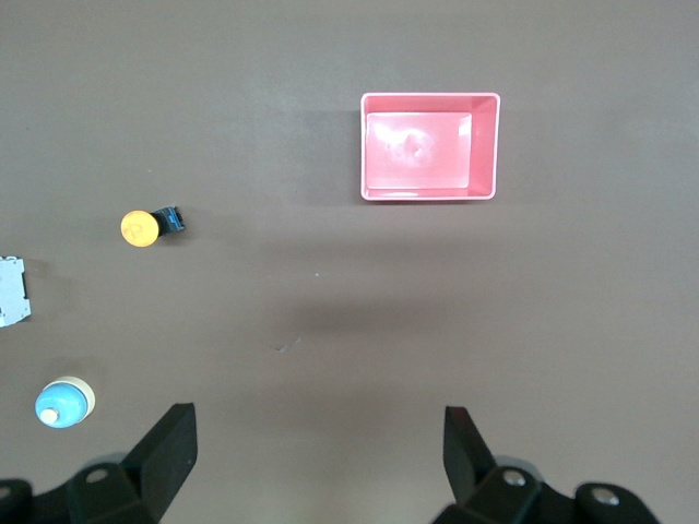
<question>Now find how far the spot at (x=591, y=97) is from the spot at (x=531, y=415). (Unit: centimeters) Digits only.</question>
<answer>42.2</answer>
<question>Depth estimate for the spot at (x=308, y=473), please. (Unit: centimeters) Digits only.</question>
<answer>59.4</answer>
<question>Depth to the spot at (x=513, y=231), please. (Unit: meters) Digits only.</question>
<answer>0.535</answer>
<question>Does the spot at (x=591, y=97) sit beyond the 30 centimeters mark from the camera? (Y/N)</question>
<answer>Y</answer>
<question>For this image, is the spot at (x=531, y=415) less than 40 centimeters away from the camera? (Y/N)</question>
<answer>N</answer>
